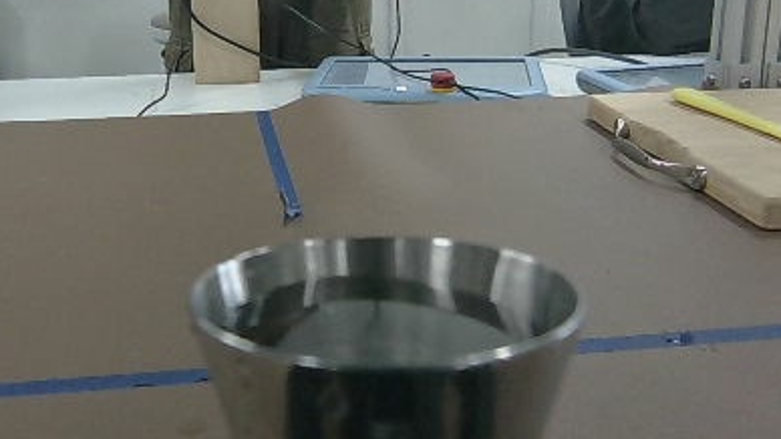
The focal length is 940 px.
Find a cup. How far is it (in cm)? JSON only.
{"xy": [383, 411], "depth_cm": 16.9}
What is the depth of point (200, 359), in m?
0.355
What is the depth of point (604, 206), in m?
0.509
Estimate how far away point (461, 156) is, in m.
0.608
